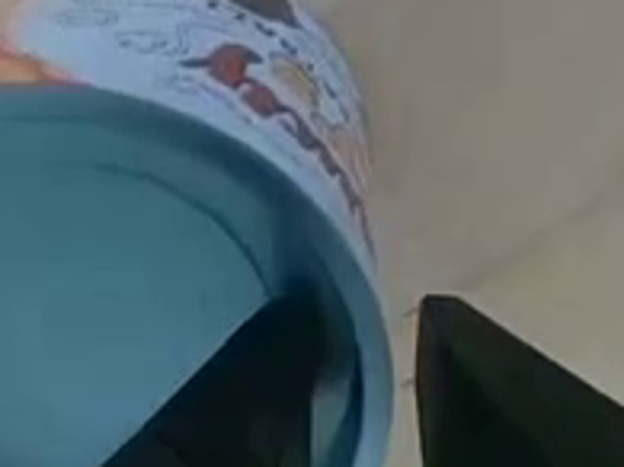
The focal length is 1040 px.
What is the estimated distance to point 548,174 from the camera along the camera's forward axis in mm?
146

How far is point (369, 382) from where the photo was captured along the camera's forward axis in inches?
3.93

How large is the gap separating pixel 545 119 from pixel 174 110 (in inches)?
2.62

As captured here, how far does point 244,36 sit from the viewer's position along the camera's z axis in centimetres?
11.3

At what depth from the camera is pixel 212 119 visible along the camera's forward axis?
0.309ft

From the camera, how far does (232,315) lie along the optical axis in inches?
4.14

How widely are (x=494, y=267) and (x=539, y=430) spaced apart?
78mm

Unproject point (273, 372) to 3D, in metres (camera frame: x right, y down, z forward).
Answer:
(-0.003, 0.011, 0.085)

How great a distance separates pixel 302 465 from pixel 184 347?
0.029m

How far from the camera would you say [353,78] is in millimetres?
140

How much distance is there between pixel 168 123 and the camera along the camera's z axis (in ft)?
0.306

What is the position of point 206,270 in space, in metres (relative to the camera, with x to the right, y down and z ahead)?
(-0.011, 0.004, 0.103)

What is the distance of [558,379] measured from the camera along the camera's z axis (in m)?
0.086

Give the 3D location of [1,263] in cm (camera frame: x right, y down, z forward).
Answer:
(-3.1, 0.3, 10.3)

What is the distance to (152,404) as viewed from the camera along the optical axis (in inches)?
4.34
